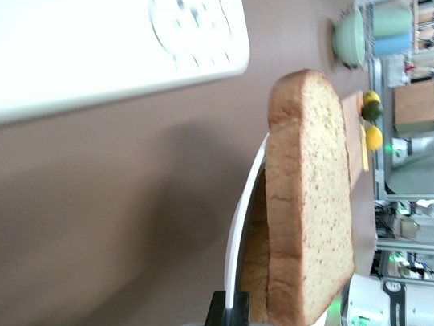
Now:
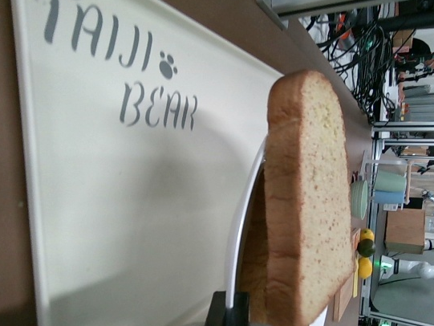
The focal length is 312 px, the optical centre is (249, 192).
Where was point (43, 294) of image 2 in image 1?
out of view
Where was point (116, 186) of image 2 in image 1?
out of view
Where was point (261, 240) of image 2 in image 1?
moved
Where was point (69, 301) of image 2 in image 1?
out of view
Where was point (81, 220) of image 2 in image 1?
out of view
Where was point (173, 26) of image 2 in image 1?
out of view
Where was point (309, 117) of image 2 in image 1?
moved
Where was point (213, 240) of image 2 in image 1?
out of view
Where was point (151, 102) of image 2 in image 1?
out of view
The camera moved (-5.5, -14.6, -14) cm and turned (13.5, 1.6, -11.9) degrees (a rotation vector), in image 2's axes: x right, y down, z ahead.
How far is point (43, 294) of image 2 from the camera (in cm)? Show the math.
Same point in image 1: out of view, so can't triangulate
Depth by eye: about 16.9 cm
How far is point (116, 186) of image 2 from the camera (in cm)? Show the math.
Same point in image 1: out of view, so can't triangulate
Depth by eye: about 20.9 cm
